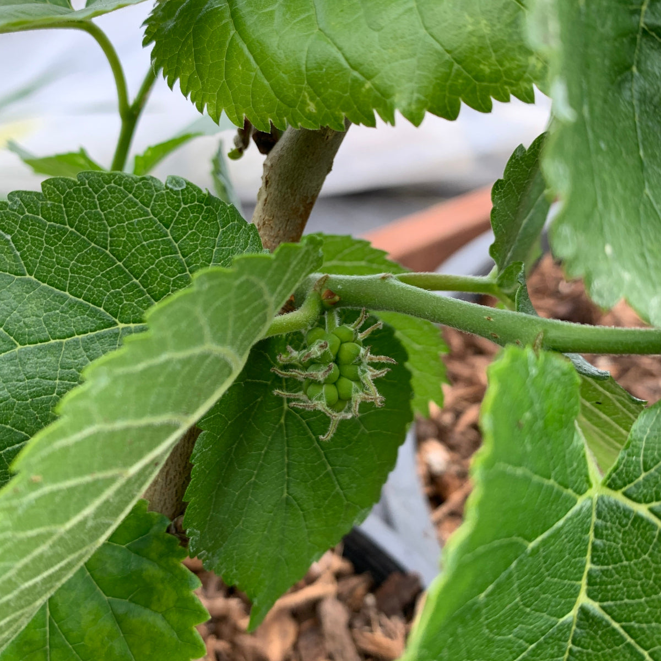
[request] Is the breadth of the brown bark chip at 397,594 smaller than 0.021 m? Yes or no?
[reply] Yes
[request] Could you tell me the width of the immature fruit cluster? Answer in meters.
[reply] 0.019 m
